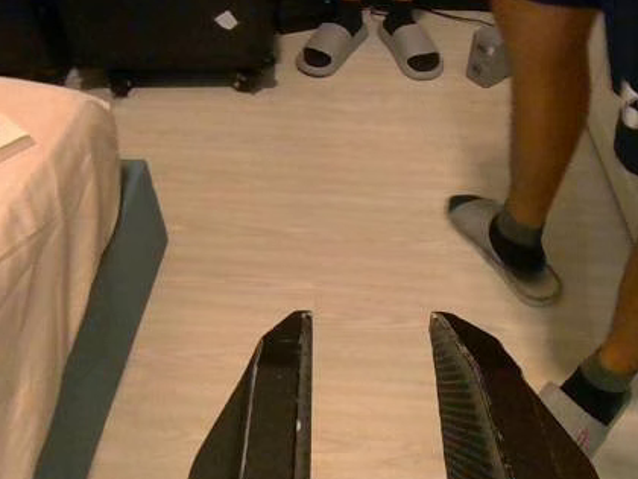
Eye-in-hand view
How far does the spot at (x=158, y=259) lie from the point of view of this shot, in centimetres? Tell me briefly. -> From where the picture was taken, the spot at (x=158, y=259) is about 113 cm away.
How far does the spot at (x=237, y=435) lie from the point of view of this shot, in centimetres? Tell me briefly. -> From where the picture was taken, the spot at (x=237, y=435) is about 8 cm away.
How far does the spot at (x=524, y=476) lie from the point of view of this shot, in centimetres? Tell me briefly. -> From where the picture was taken, the spot at (x=524, y=476) is about 7 cm away.
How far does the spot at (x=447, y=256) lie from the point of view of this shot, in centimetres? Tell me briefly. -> From where the picture was taken, the spot at (x=447, y=256) is about 115 cm away.
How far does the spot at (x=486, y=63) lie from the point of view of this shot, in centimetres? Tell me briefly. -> From where the picture was taken, the spot at (x=486, y=63) is about 149 cm away.
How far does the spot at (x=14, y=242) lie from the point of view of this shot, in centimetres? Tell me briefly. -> From where the picture was taken, the spot at (x=14, y=242) is about 67 cm away.
